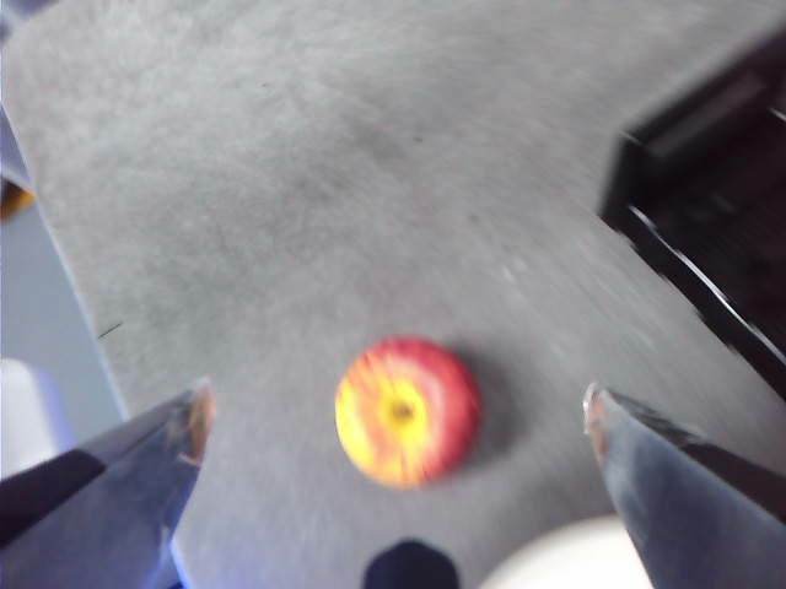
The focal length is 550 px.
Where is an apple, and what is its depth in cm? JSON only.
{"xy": [408, 398], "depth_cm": 24.8}
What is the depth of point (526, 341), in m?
0.308
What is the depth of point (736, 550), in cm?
8.5
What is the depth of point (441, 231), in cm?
34.2
